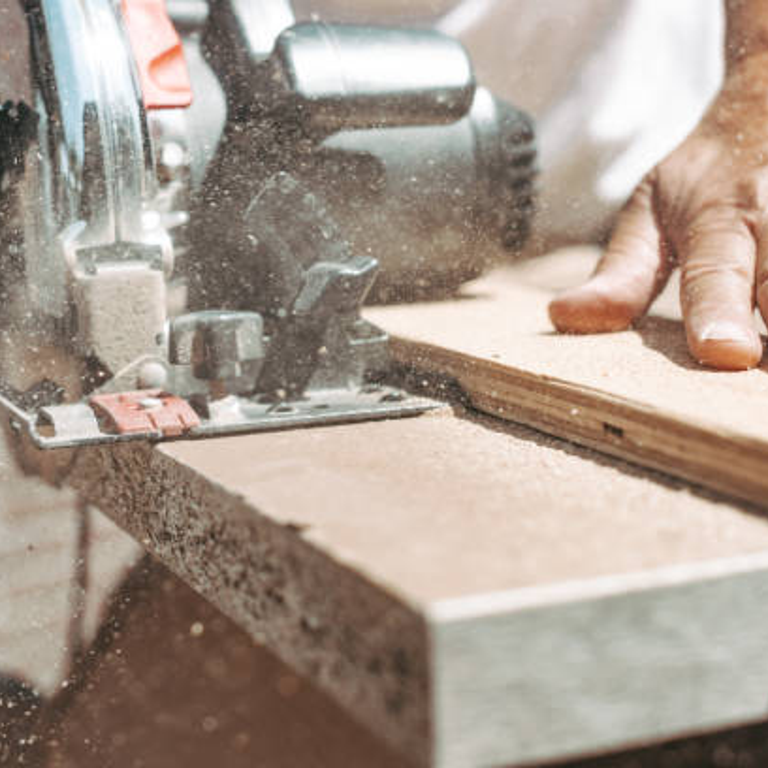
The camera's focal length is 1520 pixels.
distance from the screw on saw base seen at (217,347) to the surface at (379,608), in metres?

0.168 meters

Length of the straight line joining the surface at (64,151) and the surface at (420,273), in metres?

0.208 meters

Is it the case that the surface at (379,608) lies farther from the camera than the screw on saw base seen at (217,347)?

Nope

